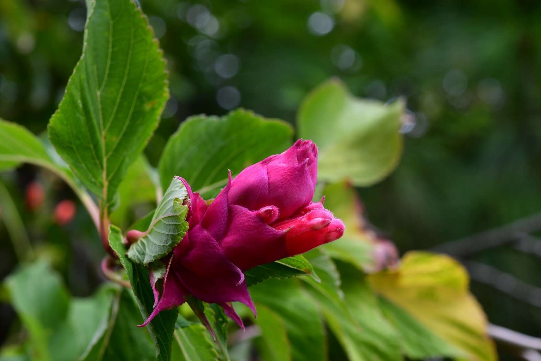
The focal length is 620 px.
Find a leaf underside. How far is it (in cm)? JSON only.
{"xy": [163, 227], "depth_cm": 16.9}
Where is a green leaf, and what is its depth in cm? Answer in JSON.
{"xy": [220, 148], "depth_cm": 24.4}
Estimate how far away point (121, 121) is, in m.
0.214
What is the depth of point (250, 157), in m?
0.247
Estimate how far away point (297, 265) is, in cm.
18.0
